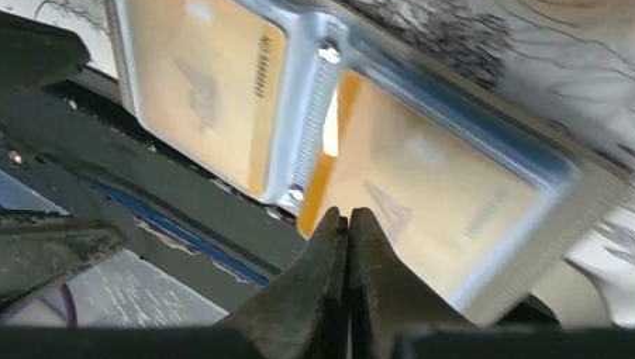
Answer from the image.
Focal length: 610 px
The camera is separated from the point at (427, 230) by 171 mm.
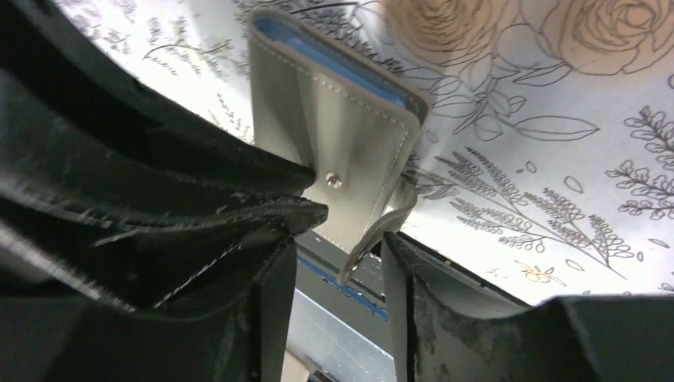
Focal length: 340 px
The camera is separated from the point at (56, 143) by 64 mm.
